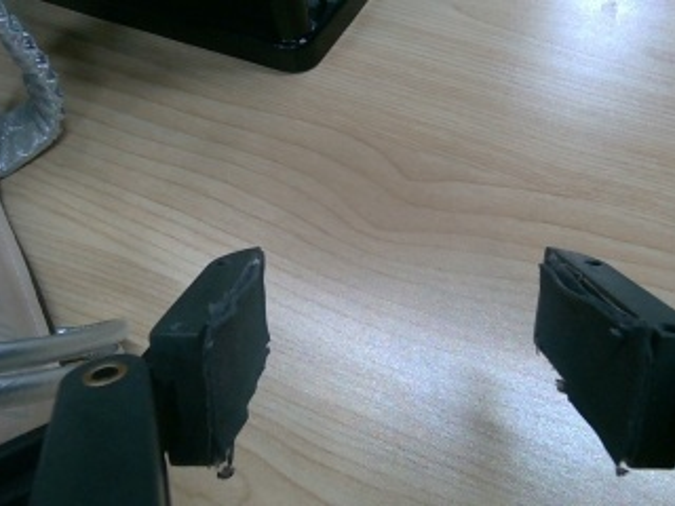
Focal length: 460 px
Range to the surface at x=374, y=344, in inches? 5.8 inches
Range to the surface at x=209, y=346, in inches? 2.8 inches
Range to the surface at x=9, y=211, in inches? 7.5 inches
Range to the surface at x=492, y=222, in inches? 6.5 inches
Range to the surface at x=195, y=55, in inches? 8.9 inches
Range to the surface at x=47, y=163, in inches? 7.9 inches
